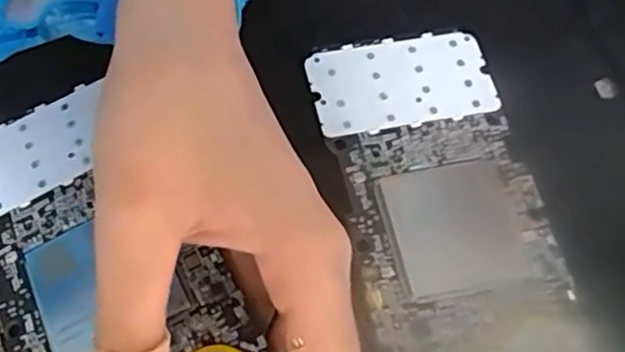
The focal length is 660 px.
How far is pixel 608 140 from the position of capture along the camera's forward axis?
0.26 m

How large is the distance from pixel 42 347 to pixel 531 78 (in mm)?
196

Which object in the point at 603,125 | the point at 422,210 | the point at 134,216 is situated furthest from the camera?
the point at 603,125

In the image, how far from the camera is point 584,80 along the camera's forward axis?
259 millimetres

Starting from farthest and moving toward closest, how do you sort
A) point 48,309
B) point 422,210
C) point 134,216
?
1. point 422,210
2. point 48,309
3. point 134,216

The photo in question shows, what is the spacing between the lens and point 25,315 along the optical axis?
18.7 cm

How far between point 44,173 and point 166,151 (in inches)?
2.99

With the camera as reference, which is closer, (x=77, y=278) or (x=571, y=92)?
(x=77, y=278)

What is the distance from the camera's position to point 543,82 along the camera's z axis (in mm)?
263

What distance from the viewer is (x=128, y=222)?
0.15 m

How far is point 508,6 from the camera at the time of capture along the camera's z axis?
0.857ft

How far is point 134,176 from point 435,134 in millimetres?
120

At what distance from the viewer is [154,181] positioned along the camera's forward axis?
152mm

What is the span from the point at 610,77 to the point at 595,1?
0.105ft

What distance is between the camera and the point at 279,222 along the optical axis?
158 mm

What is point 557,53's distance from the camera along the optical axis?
0.26 metres

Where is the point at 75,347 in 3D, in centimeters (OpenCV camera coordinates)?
(-6.7, 4.8, 18.1)

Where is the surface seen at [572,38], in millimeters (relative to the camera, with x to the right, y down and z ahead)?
(96, -52, 259)

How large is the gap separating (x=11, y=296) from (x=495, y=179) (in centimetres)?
16.0

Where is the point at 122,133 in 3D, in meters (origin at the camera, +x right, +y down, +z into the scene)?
(-0.047, -0.010, 0.157)

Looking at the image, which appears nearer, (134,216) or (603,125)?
(134,216)

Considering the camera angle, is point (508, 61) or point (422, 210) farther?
point (508, 61)

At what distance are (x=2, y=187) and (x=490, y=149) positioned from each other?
0.543ft
